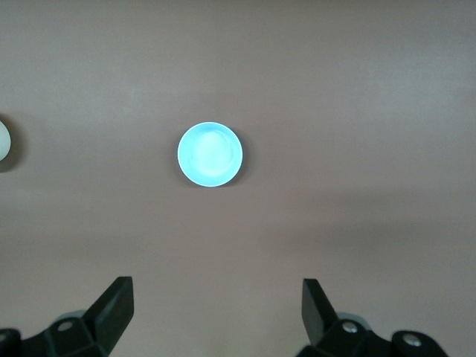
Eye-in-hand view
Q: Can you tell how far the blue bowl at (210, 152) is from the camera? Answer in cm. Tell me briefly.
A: The z-distance from the camera to the blue bowl at (210, 152) is 57 centimetres.
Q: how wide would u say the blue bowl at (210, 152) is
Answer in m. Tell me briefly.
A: The blue bowl at (210, 152) is roughly 0.12 metres across.
